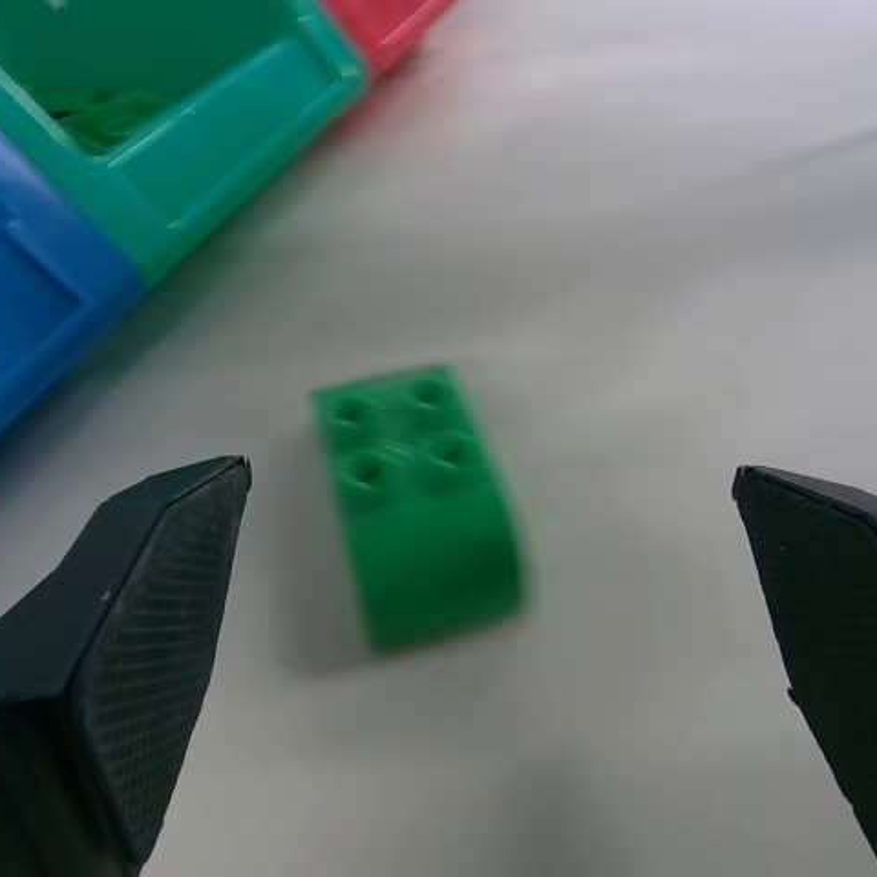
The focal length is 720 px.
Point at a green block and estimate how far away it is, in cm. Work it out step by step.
Pixel: (426, 512)
Endpoints: (342, 523), (499, 488)
Apparent size = √((499 − 342)² + (523 − 488)²) = 161 px
True size ≈ 2.9 cm
Depth = focal length × true size ÷ apparent size = 720 × 2.9 ÷ 161 = 13.0 cm
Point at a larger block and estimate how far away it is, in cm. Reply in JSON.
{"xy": [88, 108], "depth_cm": 24.9}
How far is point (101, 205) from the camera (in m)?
0.168
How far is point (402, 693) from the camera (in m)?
0.125
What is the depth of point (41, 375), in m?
0.153
